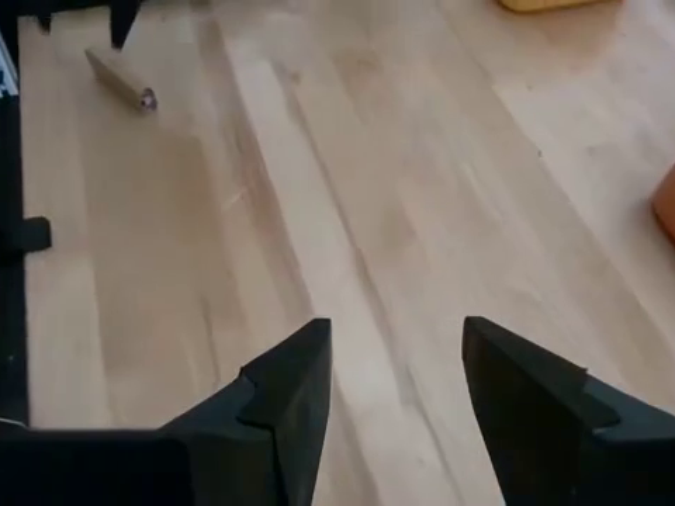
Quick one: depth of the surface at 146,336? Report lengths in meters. 0.307 m
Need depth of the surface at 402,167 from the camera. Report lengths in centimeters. 38.4 cm
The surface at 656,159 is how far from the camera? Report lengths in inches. 15.8 in
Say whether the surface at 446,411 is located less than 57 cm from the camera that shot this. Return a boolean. True
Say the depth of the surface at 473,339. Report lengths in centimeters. 9.7 cm
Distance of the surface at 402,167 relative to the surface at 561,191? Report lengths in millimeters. 138 mm
